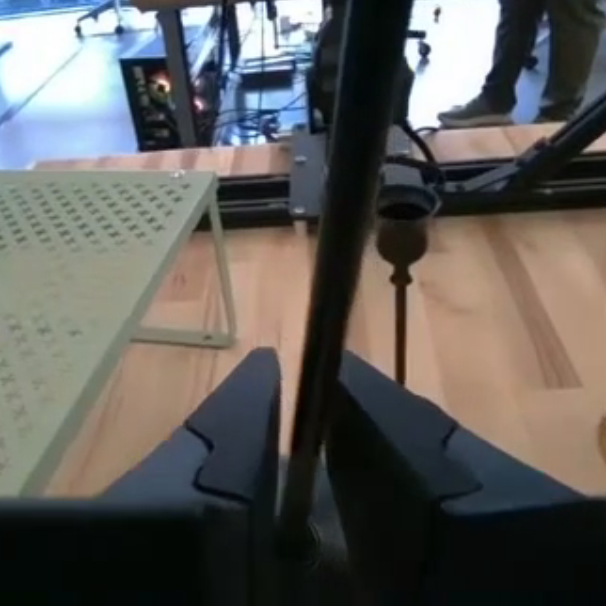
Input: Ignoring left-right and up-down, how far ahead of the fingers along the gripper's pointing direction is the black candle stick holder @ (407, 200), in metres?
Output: 0.183 m
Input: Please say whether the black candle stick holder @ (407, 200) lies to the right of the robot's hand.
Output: Yes
